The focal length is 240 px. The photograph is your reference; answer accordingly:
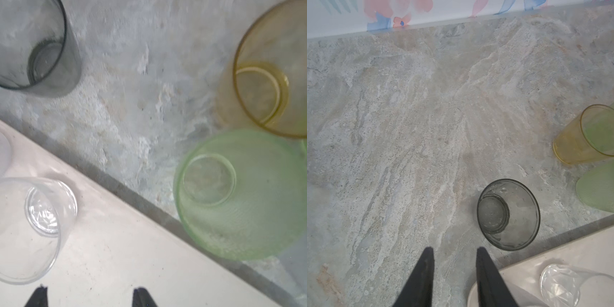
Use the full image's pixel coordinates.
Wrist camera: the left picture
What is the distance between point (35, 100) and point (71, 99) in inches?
1.54

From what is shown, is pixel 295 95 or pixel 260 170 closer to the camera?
pixel 260 170

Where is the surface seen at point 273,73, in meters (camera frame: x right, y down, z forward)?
(0.096, -0.063, 0.241)

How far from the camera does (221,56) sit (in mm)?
240

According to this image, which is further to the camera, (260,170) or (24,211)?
(24,211)

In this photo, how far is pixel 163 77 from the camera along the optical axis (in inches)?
9.35

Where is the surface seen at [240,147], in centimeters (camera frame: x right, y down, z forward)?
(4.8, -0.3, 15.9)

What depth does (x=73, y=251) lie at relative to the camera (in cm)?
23.2

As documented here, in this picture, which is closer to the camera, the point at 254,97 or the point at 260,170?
the point at 260,170

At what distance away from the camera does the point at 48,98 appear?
8.95 inches

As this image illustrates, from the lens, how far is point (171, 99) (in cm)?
23.8

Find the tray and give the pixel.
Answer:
(136, 284)

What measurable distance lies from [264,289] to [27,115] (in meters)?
0.273

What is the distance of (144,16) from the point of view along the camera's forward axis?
0.775 feet

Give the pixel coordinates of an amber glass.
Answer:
[304, 68]

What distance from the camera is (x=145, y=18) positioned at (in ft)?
0.775

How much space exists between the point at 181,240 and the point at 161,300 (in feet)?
0.201

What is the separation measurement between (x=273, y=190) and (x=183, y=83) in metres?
0.119

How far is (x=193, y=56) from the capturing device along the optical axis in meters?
0.239
